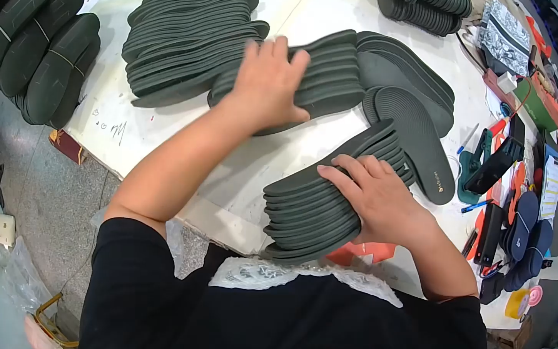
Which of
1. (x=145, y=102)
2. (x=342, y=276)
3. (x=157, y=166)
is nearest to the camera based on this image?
(x=157, y=166)

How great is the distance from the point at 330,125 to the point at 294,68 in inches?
6.52

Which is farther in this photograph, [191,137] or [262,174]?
[262,174]

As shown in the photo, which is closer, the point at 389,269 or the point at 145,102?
the point at 145,102

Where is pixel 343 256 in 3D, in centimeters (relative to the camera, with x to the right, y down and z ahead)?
(11.5, 14.7, 39.3)

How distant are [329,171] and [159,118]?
1.098 ft

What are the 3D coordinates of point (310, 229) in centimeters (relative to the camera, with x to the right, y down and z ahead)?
(4.1, 7.3, 30.6)

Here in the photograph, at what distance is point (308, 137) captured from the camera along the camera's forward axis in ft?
1.379

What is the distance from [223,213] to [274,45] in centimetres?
28.0

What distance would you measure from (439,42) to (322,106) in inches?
17.99

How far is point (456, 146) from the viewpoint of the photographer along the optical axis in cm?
44.2

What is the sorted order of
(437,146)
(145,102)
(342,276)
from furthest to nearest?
(437,146) → (145,102) → (342,276)

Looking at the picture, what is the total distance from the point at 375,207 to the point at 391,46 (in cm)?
34.2

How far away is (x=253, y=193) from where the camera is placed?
402 millimetres

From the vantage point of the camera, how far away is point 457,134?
1.461 feet

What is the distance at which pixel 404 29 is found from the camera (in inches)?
18.70

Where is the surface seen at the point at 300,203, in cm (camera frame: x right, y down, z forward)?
(2.8, 3.7, 30.8)

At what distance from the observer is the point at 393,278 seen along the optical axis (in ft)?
1.279

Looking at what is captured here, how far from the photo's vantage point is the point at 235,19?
1.231 feet

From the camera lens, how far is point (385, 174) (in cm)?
30.2

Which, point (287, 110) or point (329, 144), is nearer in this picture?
point (287, 110)

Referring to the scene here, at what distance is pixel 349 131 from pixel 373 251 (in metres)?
0.230

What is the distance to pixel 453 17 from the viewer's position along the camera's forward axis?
0.400 m
